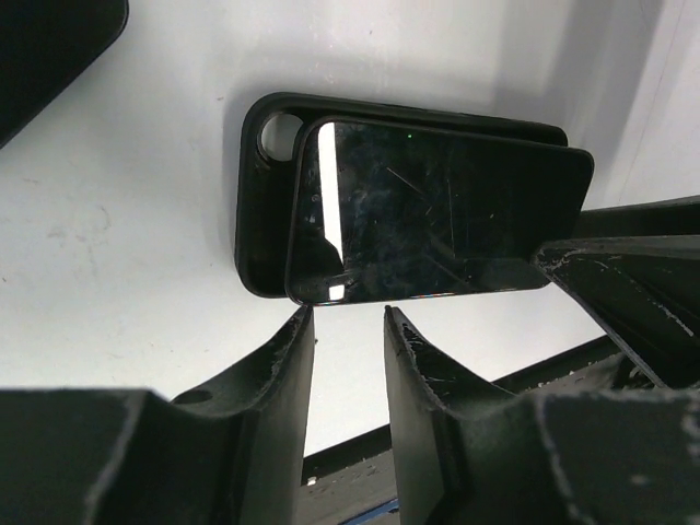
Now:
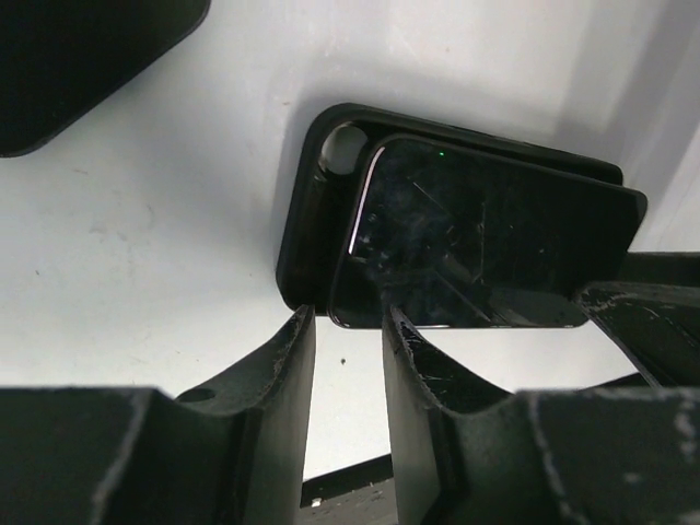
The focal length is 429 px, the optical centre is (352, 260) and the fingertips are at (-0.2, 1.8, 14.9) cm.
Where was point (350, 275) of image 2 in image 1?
[302, 255]
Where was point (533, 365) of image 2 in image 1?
[508, 332]
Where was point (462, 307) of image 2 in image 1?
[419, 277]
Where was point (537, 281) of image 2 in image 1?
[493, 246]
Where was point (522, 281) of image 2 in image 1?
[477, 247]
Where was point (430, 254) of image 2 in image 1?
[378, 228]
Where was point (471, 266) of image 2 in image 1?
[422, 236]
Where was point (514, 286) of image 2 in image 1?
[471, 252]
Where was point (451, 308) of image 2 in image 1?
[408, 279]
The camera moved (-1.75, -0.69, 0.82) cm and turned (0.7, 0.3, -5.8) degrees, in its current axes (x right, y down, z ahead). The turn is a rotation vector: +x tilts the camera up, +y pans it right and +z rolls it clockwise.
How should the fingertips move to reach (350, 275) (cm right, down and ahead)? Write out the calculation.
Match in image 1: (302, 255)
Lens distortion: small
Without the rotation = (302, 255) rotated by (-0.7, -0.3, 5.8) degrees = (300, 255)
Parallax in x = 300 − 350 = -50 px
Pixels from centre = 300 − 352 = -52 px
Depth = (focal length × move right − pixels from centre × move ahead) / parallax = (429 × (-1.75) − (-52) × 0.82) / (-50) = (-750.75 − (-42.64)) / (-50) = -708.11 / (-50) = 14.2 cm
Right of the camera = (x − centre x) × depth / focal length = (350 − 352) × 14.2 / 429 = -0.1 cm
Down from the camera = (y − centre y) × depth / focal length = (275 − 260) × 14.2 / 429 = 0.5 cm
Offset = (right, down, depth) − fingertips = (-0.1, 0.5, 14.2) − (-0.2, 1.8, 14.9) = (0.1, -1.3, -0.7) cm
Between the fingers? maybe
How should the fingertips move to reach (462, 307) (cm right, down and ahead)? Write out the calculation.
Match in image 1: (419, 277)
Lens distortion: small
Without the rotation = (419, 277) rotated by (-0.7, -0.3, 5.8) degrees = (414, 289)
Parallax in x = 414 − 462 = -48 px
Pixels from centre = 414 − 352 = 62 px
Depth = (focal length × move right − pixels from centre × move ahead) / parallax = (429 × (-1.75) − 62 × 0.82) / (-48) = (-750.75 − 50.84) / (-48) = -801.59 / (-48) = 16.7 cm
Right of the camera = (x − centre x) × depth / focal length = (462 − 352) × 16.7 / 429 = 4.3 cm
Down from the camera = (y − centre y) × depth / focal length = (307 − 260) × 16.7 / 429 = 1.8 cm
Offset = (right, down, depth) − fingertips = (4.3, 1.8, 16.7) − (-0.2, 1.8, 14.9) = (4.5, 0.0, 1.8) cm
Between the fingers? maybe
